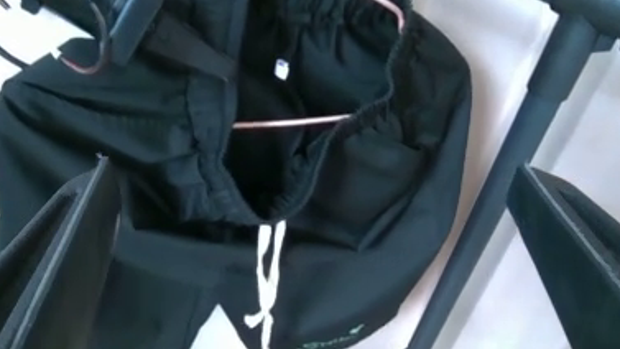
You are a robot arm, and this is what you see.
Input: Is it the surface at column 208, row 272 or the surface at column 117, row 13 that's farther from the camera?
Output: surface at column 208, row 272
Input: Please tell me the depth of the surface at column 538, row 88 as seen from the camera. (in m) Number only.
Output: 0.319
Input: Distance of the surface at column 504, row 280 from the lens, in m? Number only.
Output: 0.714
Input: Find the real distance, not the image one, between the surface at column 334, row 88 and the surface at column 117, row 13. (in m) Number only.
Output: 0.248
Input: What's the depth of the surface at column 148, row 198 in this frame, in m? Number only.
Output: 0.454
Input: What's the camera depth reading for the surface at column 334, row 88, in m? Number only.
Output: 0.531
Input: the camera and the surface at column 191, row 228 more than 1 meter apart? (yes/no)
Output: No
